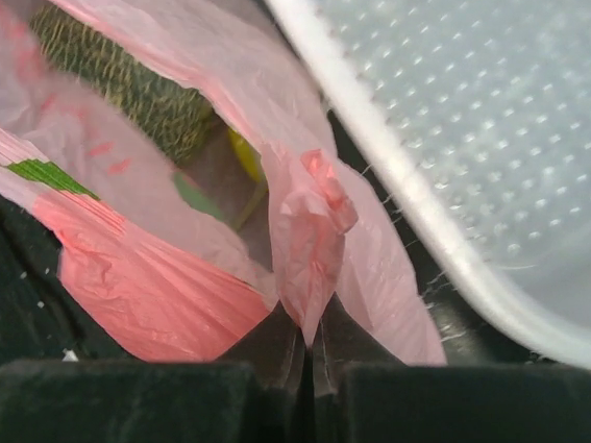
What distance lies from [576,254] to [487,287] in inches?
7.05

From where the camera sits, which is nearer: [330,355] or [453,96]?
[330,355]

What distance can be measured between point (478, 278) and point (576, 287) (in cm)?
14.1

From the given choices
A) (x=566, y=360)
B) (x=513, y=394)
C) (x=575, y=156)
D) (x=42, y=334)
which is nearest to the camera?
(x=513, y=394)

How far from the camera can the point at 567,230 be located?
0.32 meters

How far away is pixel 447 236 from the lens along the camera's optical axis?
18.3 centimetres

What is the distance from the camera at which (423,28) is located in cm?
34.6

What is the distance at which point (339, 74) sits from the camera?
0.20 meters

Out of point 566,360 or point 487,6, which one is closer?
point 566,360

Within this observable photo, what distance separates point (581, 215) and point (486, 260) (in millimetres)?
189

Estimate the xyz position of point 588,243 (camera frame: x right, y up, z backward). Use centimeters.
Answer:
(21.1, -1.6, -31.3)

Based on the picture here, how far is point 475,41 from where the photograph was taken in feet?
1.12

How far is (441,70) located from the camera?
341mm

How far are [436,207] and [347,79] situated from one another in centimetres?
6.7

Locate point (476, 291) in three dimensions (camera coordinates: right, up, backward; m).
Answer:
(0.074, -0.029, -0.180)

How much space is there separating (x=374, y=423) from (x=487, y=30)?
0.38m

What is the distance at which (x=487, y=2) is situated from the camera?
34.3 centimetres

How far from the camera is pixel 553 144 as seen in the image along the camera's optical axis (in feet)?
1.07

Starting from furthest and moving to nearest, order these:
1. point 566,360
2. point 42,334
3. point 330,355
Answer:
1. point 42,334
2. point 566,360
3. point 330,355

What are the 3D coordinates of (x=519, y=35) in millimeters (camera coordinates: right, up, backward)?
(172, 143, -339)

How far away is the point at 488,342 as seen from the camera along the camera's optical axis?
1.052 ft

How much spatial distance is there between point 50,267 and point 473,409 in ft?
1.27

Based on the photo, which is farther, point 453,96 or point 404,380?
point 453,96
